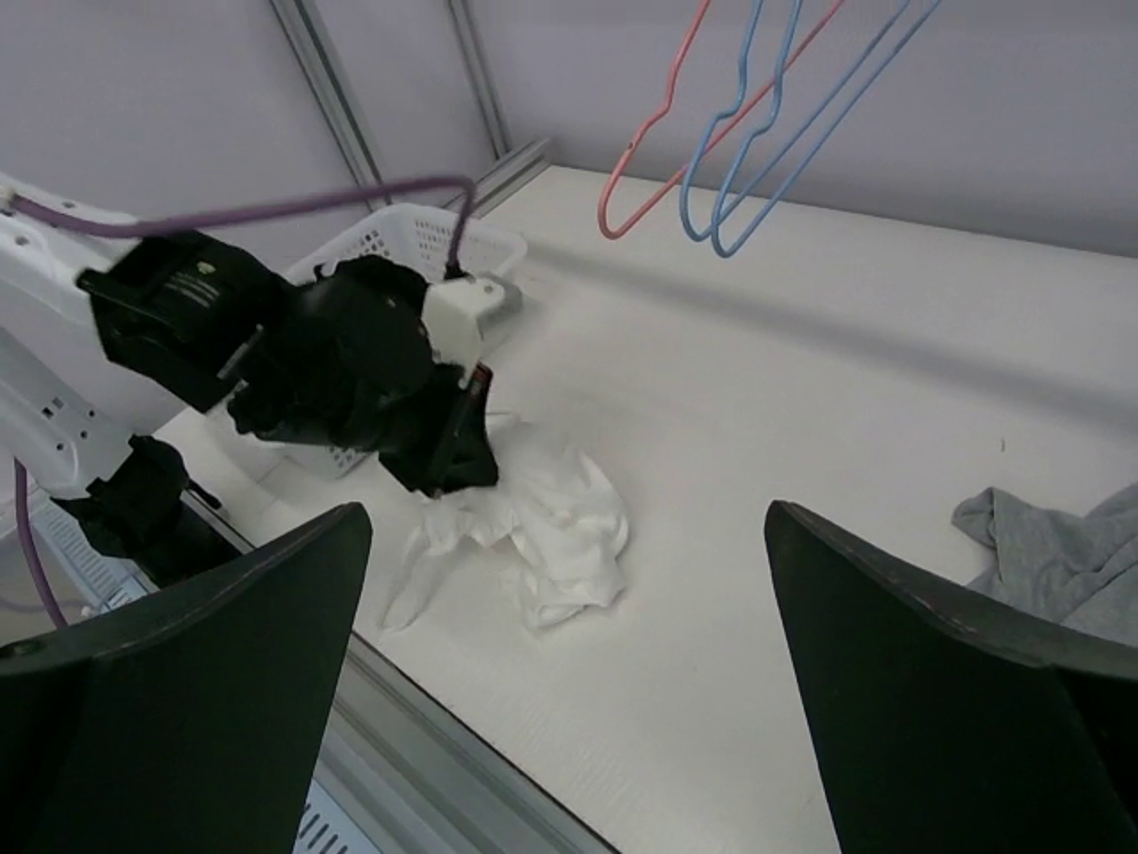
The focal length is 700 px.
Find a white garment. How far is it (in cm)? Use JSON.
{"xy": [555, 506], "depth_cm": 54.9}
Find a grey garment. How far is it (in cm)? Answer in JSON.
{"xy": [1064, 570], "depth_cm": 44.9}
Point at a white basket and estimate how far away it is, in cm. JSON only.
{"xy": [409, 235], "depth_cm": 87.0}
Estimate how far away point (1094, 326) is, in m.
0.62
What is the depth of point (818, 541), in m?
0.12
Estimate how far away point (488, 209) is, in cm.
102.9
